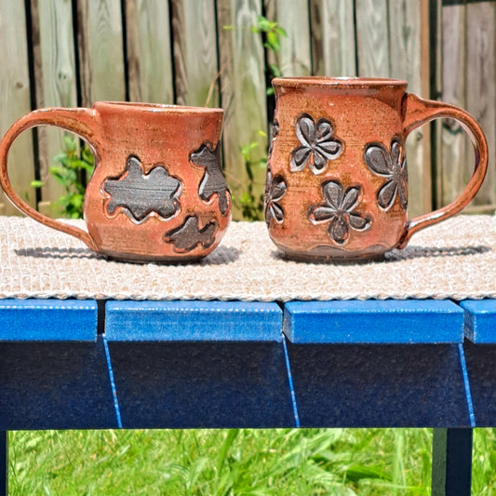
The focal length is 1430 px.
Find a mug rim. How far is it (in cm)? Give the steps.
Position in the image: (338, 81)
Opposite edges: (272, 80), (407, 83)
Size in the image = sqrt((407 - 272)^2 + (83 - 80)^2) = 135 px
Actual size ≈ 8.0 cm
Depth = focal length * actual size / size in the image = 1430 * 8.0 / 135 = 84.7 cm
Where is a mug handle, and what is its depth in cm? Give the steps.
Position in the image: (476, 136)
Opposite edges: (441, 102), (445, 218)
Size in the image = sqrt((445 - 441)^2 + (218 - 102)^2) = 116 px
Actual size ≈ 7.1 cm
Depth = focal length * actual size / size in the image = 1430 * 7.1 / 116 = 87.5 cm
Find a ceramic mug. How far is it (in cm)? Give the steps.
Position in the image: (350, 166)
Opposite edges: (270, 234), (430, 100)
Size in the image = sqrt((430 - 270)^2 + (234 - 100)^2) = 209 px
Actual size ≈ 12.4 cm
Depth = focal length * actual size / size in the image = 1430 * 12.4 / 209 = 84.8 cm
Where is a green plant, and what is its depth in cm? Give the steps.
Position in the image: (247, 151)
Opposite edges: (248, 220), (271, 20)
Size in the image = sqrt((271 - 248)^2 + (220 - 20)^2) = 201 px
Actual size ≈ 26.9 cm
Depth = focal length * actual size / size in the image = 1430 * 26.9 / 201 = 191.4 cm
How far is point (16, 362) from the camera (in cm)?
76.6
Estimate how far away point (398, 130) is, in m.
0.86
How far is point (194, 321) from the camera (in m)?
0.74
